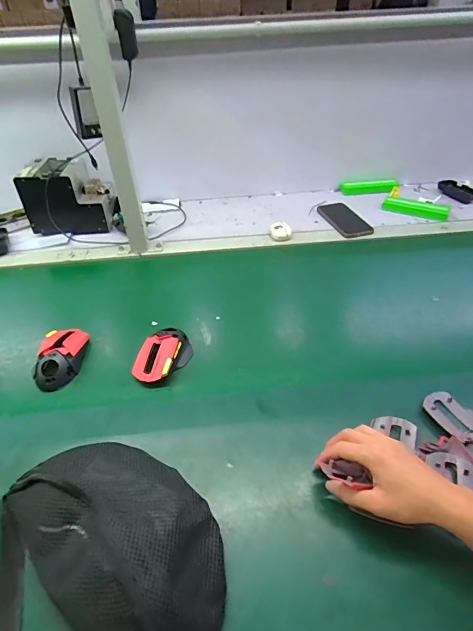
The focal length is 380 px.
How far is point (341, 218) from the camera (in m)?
0.925
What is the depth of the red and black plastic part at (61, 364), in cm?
61.8
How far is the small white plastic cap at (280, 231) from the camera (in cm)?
88.2
